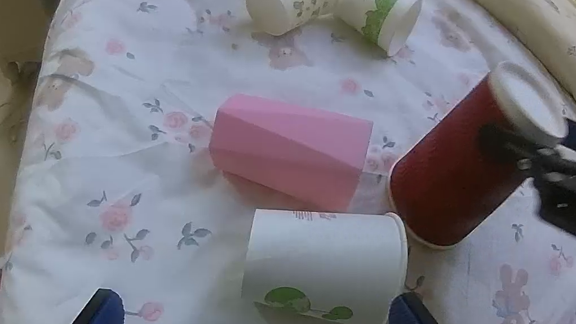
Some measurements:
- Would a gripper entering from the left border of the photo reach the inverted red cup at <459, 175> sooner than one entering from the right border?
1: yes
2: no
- 2
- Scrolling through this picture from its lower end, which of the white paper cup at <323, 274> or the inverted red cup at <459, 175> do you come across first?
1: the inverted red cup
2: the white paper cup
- 2
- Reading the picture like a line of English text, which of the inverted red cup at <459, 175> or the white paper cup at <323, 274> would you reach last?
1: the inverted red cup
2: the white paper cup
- 1
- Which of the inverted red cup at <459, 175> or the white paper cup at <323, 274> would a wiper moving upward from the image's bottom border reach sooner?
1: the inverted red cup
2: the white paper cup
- 2
